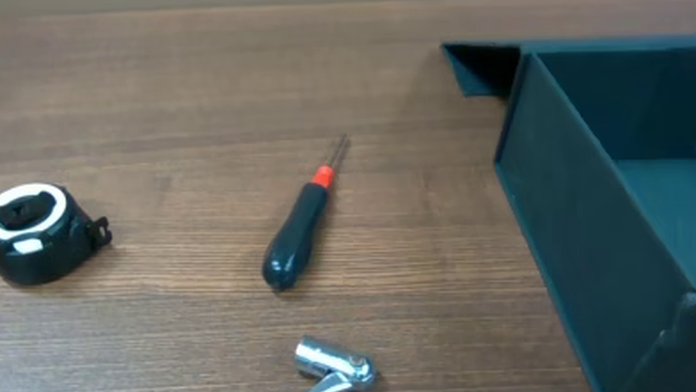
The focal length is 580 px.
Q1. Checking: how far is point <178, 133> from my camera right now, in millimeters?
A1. Point <178, 133> sits about 402 mm away.

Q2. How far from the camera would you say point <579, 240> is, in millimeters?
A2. The depth is 280 mm.

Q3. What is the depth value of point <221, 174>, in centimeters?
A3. Point <221, 174> sits about 36.9 cm away.

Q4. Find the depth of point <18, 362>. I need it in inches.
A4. About 9.9 in from the camera.

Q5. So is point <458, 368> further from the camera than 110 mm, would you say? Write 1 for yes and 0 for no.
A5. 1

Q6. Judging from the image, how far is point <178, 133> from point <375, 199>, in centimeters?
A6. approx 15.1 cm

